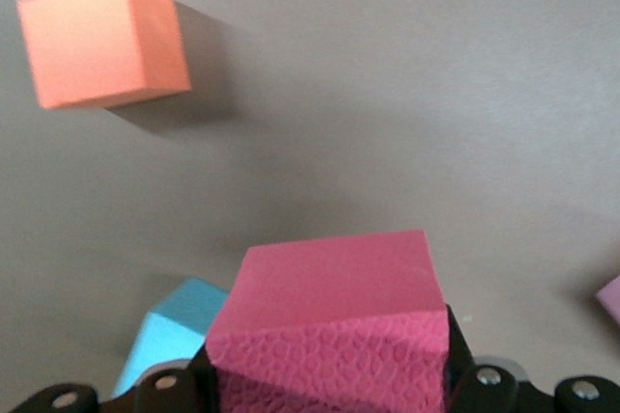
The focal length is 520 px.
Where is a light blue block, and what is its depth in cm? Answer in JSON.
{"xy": [173, 330], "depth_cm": 28.2}
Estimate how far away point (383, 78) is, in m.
0.320
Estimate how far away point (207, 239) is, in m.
0.336
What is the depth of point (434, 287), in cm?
13.5
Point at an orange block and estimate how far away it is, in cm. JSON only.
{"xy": [105, 46], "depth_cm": 27.8}
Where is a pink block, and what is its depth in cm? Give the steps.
Position in the image: (328, 339)
Endpoints: (205, 342), (447, 342)
Apparent size = 447 - 205 = 242 px
Actual size ≈ 5.8 cm
Distance = focal length * actual size / apparent size = 520 * 5.8 / 242 = 12.5 cm
